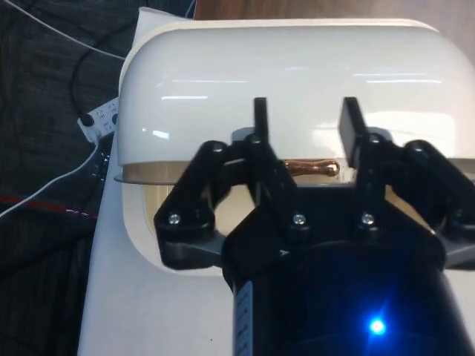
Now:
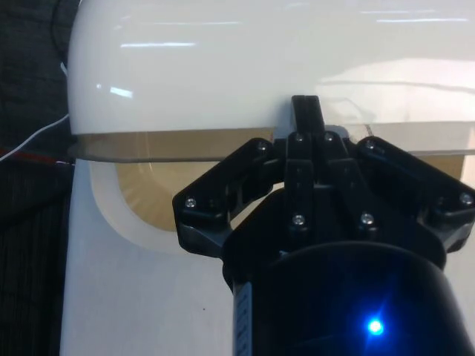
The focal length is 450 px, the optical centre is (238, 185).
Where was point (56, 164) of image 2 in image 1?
[66, 212]
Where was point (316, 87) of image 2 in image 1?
[316, 129]
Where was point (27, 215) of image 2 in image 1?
[41, 256]
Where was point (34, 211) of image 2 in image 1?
[48, 252]
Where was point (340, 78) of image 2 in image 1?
[334, 122]
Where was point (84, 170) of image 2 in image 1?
[108, 208]
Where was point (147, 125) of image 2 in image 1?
[183, 156]
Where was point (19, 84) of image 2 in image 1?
[37, 136]
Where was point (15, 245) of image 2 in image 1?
[21, 291]
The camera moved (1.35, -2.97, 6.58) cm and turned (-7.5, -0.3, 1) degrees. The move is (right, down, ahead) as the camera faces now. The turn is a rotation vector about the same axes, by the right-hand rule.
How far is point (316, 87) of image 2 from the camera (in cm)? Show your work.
In image 1: (316, 129)
Lens distortion: small
Corrected for the turn = (316, 129) rotated by (7.5, 0.3, -1) degrees = (319, 66)
Shift in y = 66 − 87 = -21 px
Pixels from centre = 66 − 185 = -119 px
Depth = (focal length × move down − pixels from centre × move ahead) / shift = (450 × (-2.97) − (-119) × 6.58) / (-21) = (-1336.5 − (-783.02)) / (-21) = -553.48 / (-21) = 26.4 cm
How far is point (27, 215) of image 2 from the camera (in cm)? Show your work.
In image 1: (41, 256)
Lens distortion: small
Corrected for the turn = (41, 256) rotated by (7.5, 0.3, -1) degrees = (47, 200)
Shift in x = 47 − 27 = 20 px
Pixels from centre = 47 − 238 = -191 px
Depth = (focal length × move right − pixels from centre × move ahead) / shift = (450 × 1.35 − (-191) × 6.58) / 20 = (607.5 − (-1256.78)) / 20 = 1864.28 / 20 = 93.2 cm
